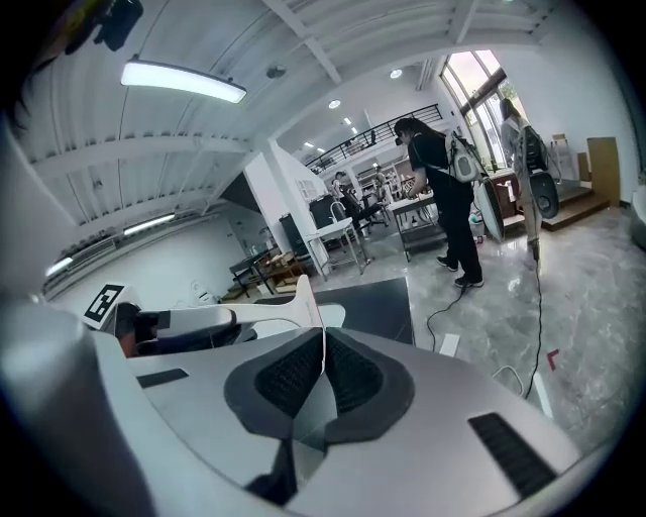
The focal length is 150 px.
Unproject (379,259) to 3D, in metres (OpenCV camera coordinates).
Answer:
(0.889, 0.081, 2.420)

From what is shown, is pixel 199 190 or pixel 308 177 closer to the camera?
pixel 199 190

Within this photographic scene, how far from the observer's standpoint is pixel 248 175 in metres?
2.841

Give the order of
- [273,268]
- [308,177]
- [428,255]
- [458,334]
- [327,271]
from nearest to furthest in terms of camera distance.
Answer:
1. [458,334]
2. [428,255]
3. [327,271]
4. [273,268]
5. [308,177]

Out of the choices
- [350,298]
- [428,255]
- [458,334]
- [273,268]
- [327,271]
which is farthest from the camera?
[273,268]

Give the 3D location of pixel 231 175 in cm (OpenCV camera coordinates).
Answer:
(-194.4, -164.9, 270.2)

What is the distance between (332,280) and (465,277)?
178.2cm

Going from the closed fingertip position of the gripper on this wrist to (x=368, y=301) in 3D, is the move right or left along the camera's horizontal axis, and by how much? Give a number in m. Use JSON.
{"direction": "right", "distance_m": 0.143}

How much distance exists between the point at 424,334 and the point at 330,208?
212.4cm

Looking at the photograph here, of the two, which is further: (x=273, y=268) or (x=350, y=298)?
(x=273, y=268)

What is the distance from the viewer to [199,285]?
3577mm

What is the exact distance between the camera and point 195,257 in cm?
370.9

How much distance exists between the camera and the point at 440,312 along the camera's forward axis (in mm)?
1021

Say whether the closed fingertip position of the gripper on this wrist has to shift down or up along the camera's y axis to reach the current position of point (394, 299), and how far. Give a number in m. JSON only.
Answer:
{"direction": "down", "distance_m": 0.076}

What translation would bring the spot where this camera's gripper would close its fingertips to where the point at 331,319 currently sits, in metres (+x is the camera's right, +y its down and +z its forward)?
(0.028, 0.151, 0.347)

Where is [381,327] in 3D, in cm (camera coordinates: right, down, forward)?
(13.6, 17.8, 33.6)

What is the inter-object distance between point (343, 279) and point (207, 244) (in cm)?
435.3

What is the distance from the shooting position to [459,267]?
134.3 centimetres

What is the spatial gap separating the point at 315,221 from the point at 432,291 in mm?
2264

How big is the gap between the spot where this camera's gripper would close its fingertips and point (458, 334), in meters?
1.232

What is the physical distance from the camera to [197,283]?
3561 millimetres

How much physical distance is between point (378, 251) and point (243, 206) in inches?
153.01

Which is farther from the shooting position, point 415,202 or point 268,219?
point 268,219

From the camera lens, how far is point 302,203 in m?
2.567

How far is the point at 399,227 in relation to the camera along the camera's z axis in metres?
1.906

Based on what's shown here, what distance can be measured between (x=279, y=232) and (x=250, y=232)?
7.159 feet

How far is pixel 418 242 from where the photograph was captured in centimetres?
192.8
